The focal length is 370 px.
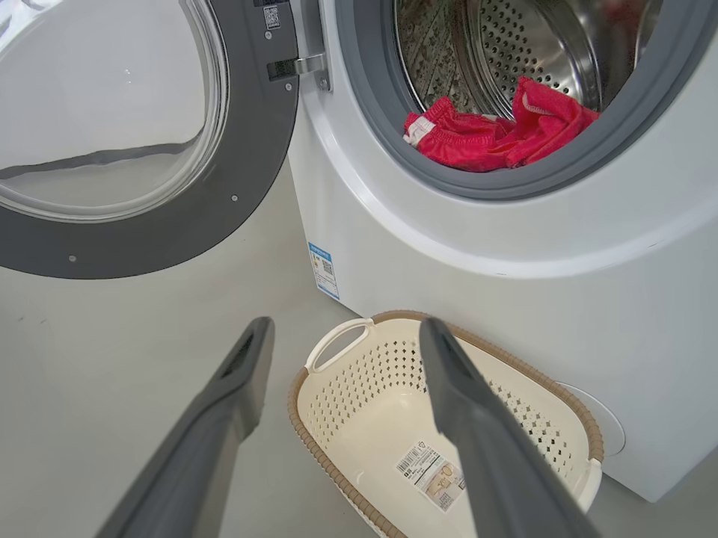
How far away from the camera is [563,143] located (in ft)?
1.096

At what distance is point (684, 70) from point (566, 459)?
13.52 inches

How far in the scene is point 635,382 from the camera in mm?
332

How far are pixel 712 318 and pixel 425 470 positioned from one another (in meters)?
0.324

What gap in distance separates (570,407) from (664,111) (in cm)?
26.8

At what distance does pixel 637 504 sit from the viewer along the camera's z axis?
39.6 cm

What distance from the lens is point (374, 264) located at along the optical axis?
53.1 cm

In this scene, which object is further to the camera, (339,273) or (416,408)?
(339,273)

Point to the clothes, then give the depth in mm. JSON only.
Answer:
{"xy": [492, 138], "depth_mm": 407}

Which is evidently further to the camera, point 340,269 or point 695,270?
point 340,269

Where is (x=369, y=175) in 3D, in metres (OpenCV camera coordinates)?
(0.011, -0.120, 0.468)

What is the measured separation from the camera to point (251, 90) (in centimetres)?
39.2

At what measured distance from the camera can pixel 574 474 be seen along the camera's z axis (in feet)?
1.162

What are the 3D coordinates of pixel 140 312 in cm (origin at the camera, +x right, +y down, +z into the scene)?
(-43.8, 8.8, 69.9)

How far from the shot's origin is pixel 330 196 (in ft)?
1.719

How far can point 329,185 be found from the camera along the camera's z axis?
1.684 ft

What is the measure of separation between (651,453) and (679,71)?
333 millimetres

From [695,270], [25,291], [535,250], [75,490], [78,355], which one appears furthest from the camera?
[25,291]
